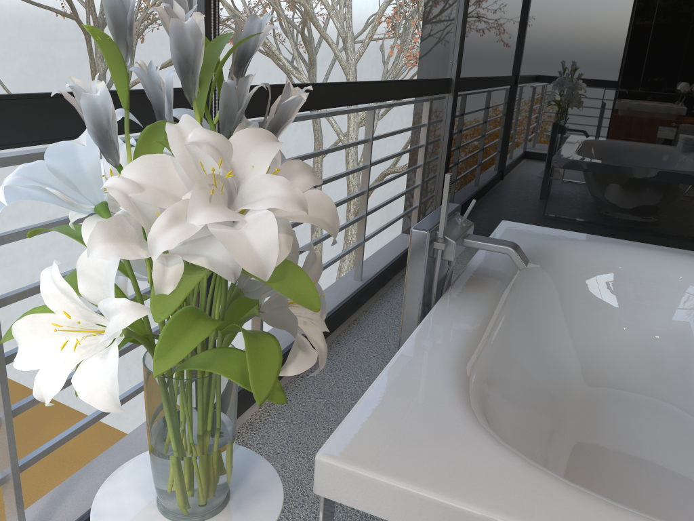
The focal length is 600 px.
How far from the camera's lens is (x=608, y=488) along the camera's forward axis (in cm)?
177

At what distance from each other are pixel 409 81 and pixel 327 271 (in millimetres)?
1090

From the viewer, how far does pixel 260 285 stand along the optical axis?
916mm

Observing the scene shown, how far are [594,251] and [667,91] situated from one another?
1.51 m

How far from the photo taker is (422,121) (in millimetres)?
6174

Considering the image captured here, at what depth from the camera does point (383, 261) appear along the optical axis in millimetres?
5505

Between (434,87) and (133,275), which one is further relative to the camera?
(434,87)

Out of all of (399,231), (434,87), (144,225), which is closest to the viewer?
(144,225)

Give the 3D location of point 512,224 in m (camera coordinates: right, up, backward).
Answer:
(0.75, 0.13, -2.71)

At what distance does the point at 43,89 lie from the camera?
2.30 meters

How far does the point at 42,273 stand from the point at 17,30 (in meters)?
1.99

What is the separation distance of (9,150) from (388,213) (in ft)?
7.94

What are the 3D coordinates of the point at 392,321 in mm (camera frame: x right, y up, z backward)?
(217, -316, -2851)

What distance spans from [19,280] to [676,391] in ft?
8.23

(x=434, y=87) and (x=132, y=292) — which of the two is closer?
(x=132, y=292)

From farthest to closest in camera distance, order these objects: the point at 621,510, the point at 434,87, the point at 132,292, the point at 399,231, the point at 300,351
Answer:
the point at 399,231 → the point at 434,87 → the point at 132,292 → the point at 621,510 → the point at 300,351

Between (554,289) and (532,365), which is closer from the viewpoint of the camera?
(532,365)

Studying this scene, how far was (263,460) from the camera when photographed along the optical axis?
109 cm

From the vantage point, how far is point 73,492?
3.55 metres

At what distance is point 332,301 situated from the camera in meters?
4.63

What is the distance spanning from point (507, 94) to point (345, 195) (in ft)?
4.12

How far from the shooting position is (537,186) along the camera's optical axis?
3.82 m

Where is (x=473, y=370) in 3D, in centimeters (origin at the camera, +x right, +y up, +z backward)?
(31, -28, -147)
